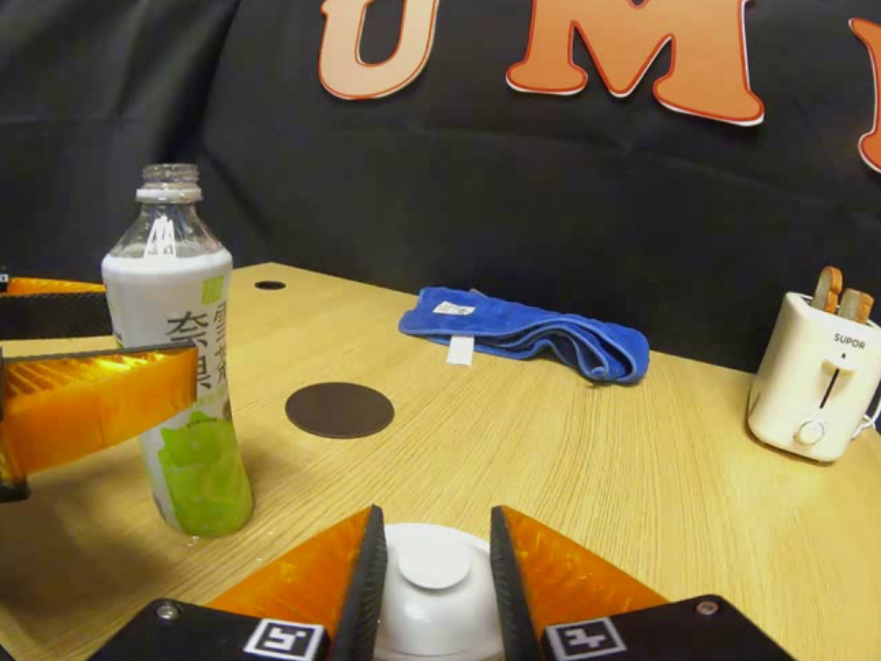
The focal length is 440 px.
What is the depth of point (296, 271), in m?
0.816
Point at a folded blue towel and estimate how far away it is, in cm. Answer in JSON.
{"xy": [528, 331], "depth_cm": 51.8}
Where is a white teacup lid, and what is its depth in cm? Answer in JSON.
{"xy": [434, 597], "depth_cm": 11.1}
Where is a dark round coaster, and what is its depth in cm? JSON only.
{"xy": [338, 410], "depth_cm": 35.6}
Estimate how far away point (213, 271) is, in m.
0.148
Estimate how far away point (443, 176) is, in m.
0.624
